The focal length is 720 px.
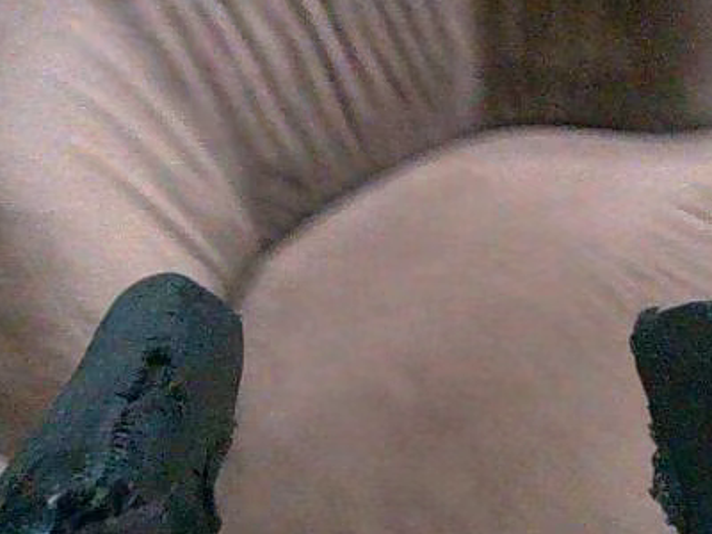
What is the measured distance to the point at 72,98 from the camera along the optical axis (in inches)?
21.16

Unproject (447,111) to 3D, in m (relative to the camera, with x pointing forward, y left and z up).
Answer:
(0.815, -0.103, 0.175)

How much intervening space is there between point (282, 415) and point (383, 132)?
13.74 inches

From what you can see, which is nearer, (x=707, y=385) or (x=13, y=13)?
(x=707, y=385)

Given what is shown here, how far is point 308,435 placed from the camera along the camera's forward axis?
54.3 centimetres

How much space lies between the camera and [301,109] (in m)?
0.717

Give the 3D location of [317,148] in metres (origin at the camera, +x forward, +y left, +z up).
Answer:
(0.740, 0.039, 0.120)

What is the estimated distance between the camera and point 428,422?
519 millimetres

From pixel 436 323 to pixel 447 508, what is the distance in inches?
6.41

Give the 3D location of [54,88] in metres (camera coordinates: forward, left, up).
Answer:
(0.527, 0.216, 0.128)

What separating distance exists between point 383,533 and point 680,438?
415mm

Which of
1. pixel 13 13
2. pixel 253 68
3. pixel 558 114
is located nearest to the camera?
pixel 13 13

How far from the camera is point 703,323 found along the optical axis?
0.280 ft

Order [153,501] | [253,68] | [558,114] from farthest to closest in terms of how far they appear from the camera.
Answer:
[558,114]
[253,68]
[153,501]

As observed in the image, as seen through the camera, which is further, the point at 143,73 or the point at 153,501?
the point at 143,73

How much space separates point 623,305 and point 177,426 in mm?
539

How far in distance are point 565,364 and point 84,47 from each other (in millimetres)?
441

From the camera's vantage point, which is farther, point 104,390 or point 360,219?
point 360,219

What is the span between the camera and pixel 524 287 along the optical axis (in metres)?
0.599

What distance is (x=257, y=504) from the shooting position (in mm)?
515

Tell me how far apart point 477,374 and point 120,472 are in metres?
0.490

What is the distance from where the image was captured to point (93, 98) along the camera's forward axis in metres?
0.555

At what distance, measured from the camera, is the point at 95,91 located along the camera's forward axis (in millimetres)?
560
